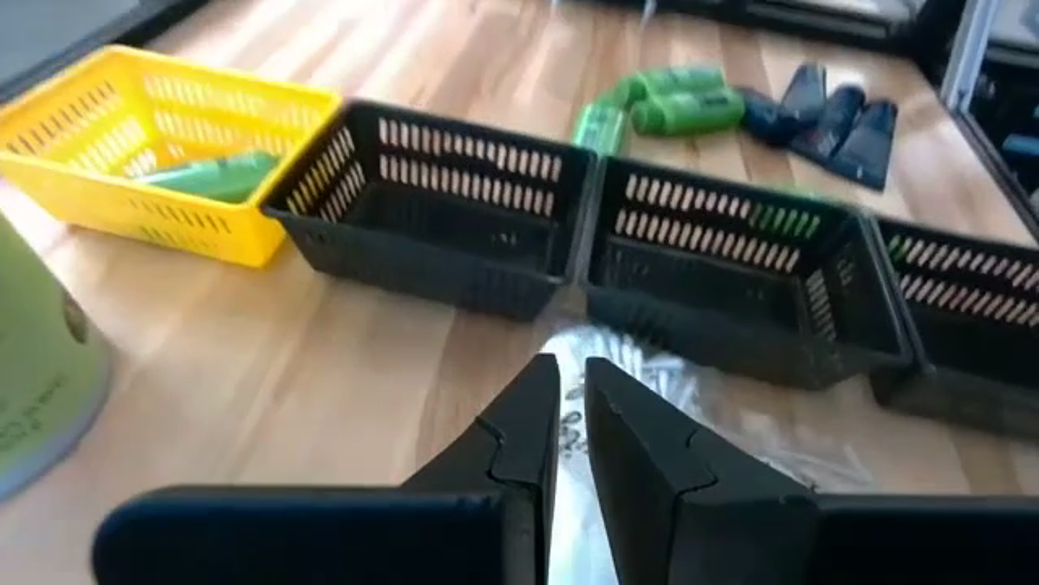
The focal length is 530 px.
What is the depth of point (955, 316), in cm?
31.1
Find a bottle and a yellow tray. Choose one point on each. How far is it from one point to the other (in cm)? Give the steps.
Bottle: at (679, 114), depth ≈ 39.7 cm
Yellow tray: at (138, 112), depth ≈ 32.9 cm
Gap in the image plane ≈ 36.2 cm
Depth gap = 39.7 − 32.9 = 6.8 cm
Straight-line distance = √(gap in the image plane² + depth gap²) = √(36.2² + 6.8²) = 36.8 cm
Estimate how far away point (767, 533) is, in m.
0.042
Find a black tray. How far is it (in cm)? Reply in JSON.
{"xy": [424, 203], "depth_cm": 33.2}
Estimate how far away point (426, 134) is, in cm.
31.2
